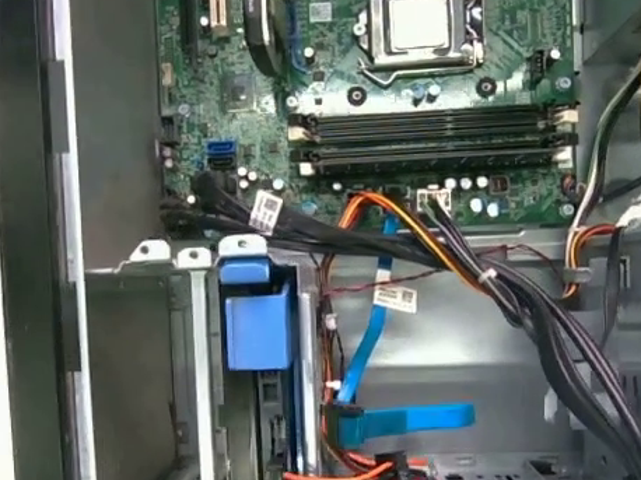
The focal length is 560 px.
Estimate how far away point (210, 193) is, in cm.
28.9
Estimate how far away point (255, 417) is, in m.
0.207
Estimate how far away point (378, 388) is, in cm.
35.5
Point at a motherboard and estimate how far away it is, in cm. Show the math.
Location: (322, 79)
Endpoints: (161, 91), (575, 91)
Apparent size = 575 - 161 = 414 px
Actual size: about 24.6 cm
Depth = focal length * actual size / apparent size = 560 * 24.6 / 414 = 33.3 cm
